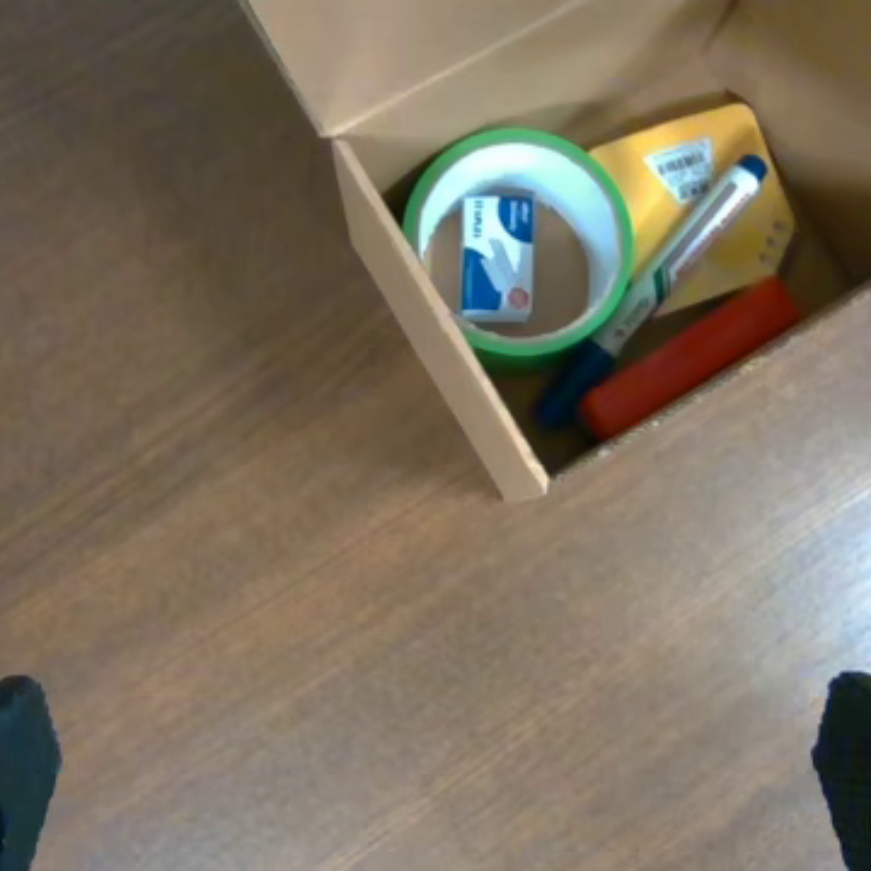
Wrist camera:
To drag the yellow box at column 688, row 165 toward the middle of the image, which side of it do you hold, left or right?
=> left
Taking x to grow rightward, would the offset dx = x_centre - x_object for the yellow box at column 688, row 165 be negative or positive?
=> negative
